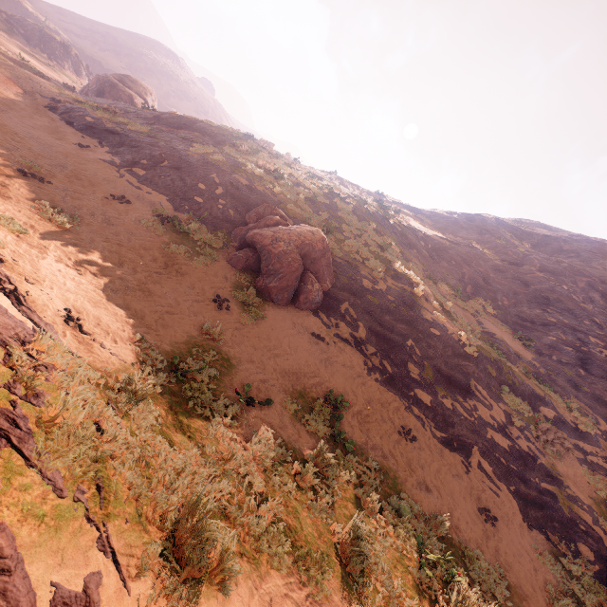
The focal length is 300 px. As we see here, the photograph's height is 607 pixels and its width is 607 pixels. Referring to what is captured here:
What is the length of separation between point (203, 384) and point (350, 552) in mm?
3664

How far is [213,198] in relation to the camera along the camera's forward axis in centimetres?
1411

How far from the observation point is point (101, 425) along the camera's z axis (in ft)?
11.0

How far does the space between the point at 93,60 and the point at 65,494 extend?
296ft

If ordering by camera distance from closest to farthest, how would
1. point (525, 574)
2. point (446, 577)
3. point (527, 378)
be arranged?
1. point (446, 577)
2. point (525, 574)
3. point (527, 378)

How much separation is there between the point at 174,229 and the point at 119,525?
10.4 metres

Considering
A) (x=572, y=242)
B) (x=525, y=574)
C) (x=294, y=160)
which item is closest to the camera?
(x=525, y=574)

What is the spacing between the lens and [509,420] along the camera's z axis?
11.6 meters

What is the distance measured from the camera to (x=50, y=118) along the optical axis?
15508 millimetres

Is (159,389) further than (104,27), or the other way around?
(104,27)

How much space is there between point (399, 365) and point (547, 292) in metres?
19.9

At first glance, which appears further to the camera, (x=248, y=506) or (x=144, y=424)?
(x=248, y=506)

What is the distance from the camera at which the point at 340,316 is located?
474 inches

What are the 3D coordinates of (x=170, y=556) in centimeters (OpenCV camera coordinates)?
(-119, 226, 271)

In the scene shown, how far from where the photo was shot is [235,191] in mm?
15219

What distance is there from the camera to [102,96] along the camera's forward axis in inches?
1128

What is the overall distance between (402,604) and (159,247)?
1051 cm

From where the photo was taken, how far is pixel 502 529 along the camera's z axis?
8.10m

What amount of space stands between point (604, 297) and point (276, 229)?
98.0ft

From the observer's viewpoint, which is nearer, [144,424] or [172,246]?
[144,424]

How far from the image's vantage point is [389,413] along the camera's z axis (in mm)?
9484

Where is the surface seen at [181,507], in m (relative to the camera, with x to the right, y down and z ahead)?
(-1.34, 2.24, 3.33)

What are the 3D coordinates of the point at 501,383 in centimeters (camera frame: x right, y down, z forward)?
(865, 351, 1327)
